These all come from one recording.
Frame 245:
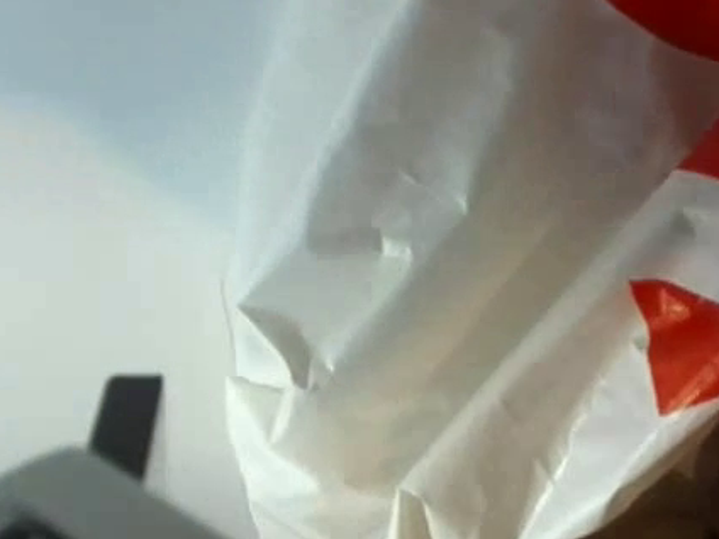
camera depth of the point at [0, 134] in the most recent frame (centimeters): 26.7
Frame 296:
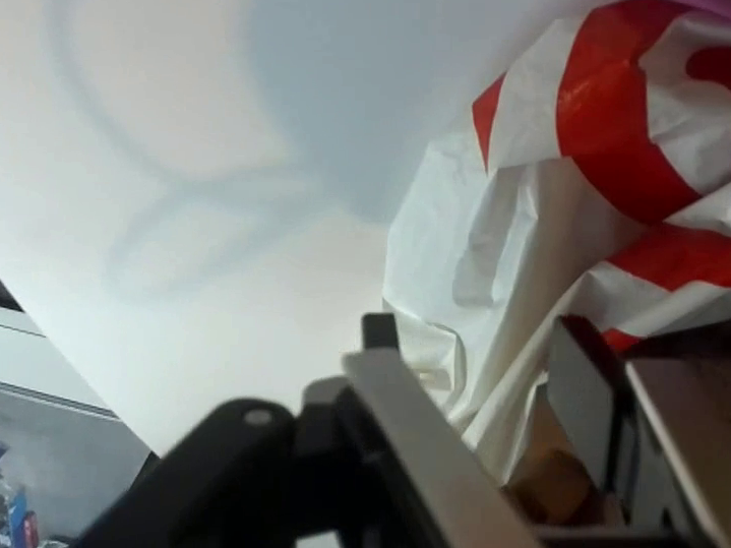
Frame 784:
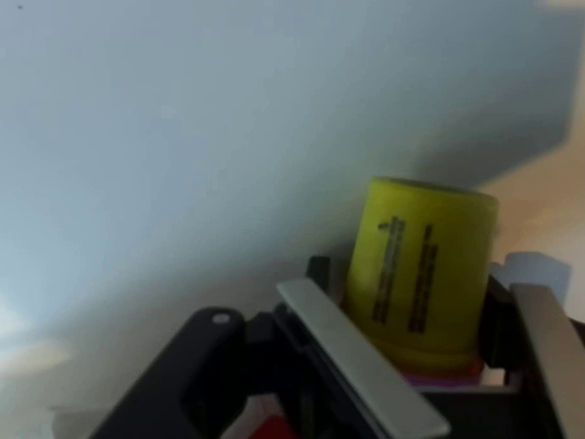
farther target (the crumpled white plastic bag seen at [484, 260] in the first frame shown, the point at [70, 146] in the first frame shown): point at [70, 146] in the first frame shown
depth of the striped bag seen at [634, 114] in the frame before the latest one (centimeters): 20.5
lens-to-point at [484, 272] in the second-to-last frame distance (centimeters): 23.9
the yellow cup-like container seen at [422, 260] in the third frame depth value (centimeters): 12.7
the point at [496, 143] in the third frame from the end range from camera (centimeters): 20.7
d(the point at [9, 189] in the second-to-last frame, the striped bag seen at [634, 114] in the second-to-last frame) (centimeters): 25.3
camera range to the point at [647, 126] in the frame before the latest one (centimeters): 20.7
